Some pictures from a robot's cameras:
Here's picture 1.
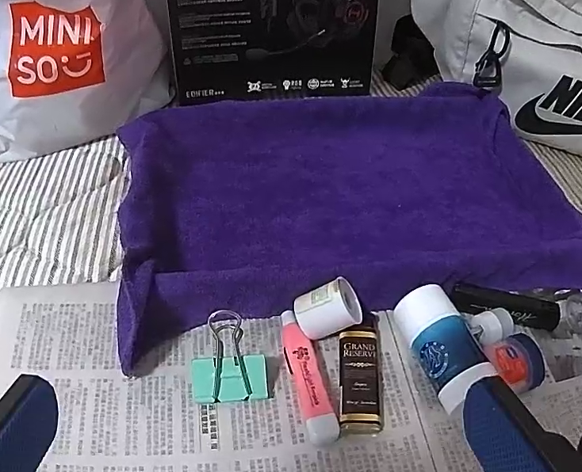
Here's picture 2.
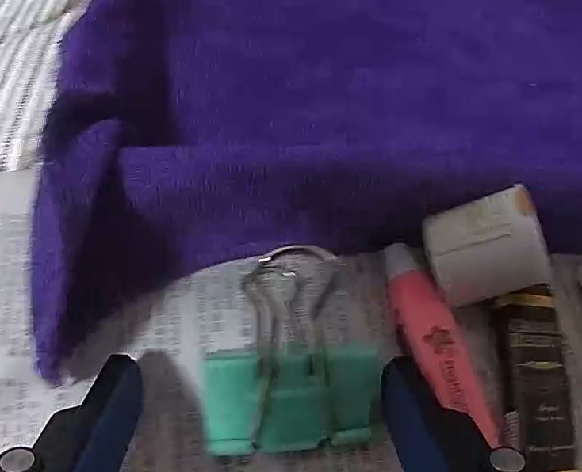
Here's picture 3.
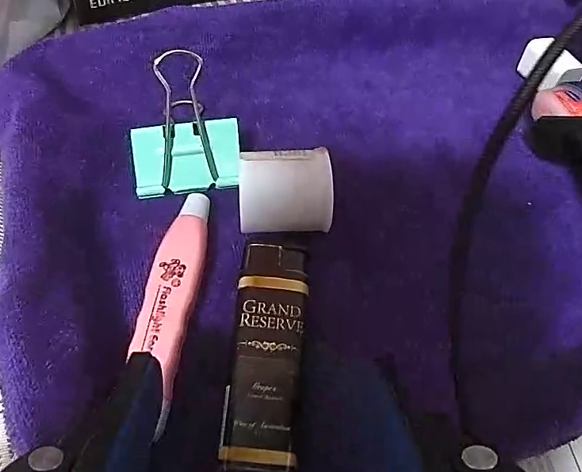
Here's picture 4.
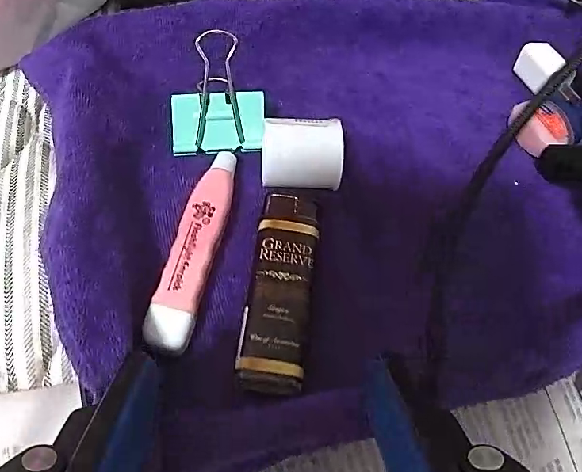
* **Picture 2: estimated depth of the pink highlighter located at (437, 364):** 0.121 metres
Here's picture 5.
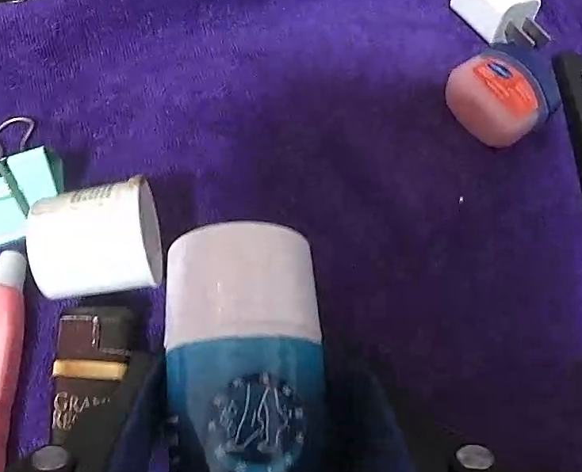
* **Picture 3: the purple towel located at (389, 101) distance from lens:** 0.226 metres
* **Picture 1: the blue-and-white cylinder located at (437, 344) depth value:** 0.260 metres
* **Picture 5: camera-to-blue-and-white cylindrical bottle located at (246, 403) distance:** 0.090 metres
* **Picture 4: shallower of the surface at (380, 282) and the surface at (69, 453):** the surface at (69, 453)
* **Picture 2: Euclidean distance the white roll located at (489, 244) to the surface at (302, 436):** 0.070 metres
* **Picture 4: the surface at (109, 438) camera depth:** 0.079 metres
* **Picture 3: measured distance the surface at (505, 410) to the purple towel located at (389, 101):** 0.148 metres
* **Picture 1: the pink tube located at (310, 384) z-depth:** 0.263 metres
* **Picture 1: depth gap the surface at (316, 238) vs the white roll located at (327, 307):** 0.078 metres
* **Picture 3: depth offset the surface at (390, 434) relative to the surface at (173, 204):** -0.092 metres
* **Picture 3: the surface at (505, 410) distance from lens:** 0.150 metres
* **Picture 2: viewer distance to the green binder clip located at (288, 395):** 0.110 metres
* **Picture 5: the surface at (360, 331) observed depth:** 0.133 metres
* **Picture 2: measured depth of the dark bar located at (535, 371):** 0.125 metres
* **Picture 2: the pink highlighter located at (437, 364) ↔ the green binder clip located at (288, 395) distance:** 0.041 metres
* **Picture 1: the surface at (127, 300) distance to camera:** 0.264 metres
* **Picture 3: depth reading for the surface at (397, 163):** 0.205 metres
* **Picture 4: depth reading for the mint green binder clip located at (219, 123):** 0.210 metres
